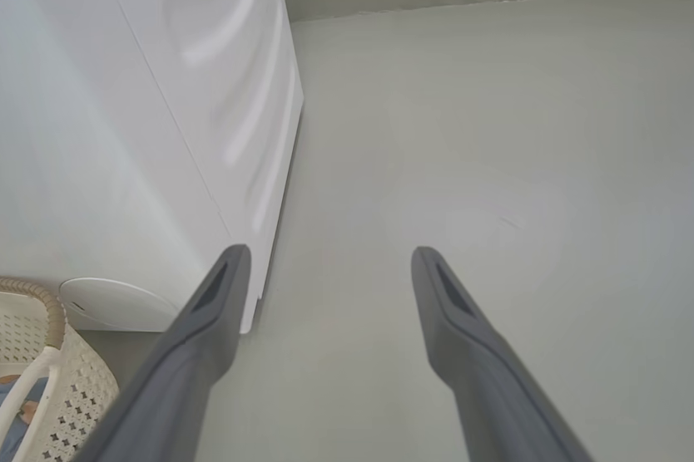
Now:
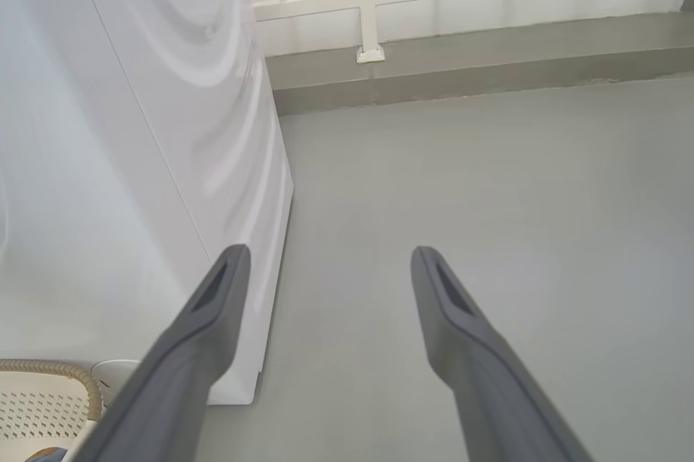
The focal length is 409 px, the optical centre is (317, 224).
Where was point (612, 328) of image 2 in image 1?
[674, 265]
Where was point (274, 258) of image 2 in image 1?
[278, 174]
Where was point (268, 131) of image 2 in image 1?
[273, 20]
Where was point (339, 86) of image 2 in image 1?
out of view
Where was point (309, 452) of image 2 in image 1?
[313, 389]
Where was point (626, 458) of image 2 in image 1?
[687, 412]
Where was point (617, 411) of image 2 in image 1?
[679, 359]
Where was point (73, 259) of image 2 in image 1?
[3, 138]
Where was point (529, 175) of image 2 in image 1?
[579, 90]
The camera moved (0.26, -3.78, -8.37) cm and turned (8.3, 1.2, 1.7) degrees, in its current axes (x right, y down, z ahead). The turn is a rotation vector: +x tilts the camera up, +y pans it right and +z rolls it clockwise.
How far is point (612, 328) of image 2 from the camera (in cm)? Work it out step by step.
Same point in image 1: (674, 265)
Lens distortion: too large to triangulate
Estimated depth ~ 50.2 cm
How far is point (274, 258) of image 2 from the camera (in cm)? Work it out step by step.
Same point in image 1: (278, 174)
Lens distortion: small
Without the rotation = (278, 174) rotated by (-8.3, -1.2, -1.7) degrees = (269, 235)
Disparity in y = 235 - 258 = -23 px
Pixels from centre = 235 - 224 = 11 px
Depth = (focal length * move down - pixels from centre * move ahead) / disparity = (409 * (-3.78) - 11 * (-8.37)) / (-23) = (-1546.02 - (-92.07)) / (-23) = -1453.95 / (-23) = 63.2 cm
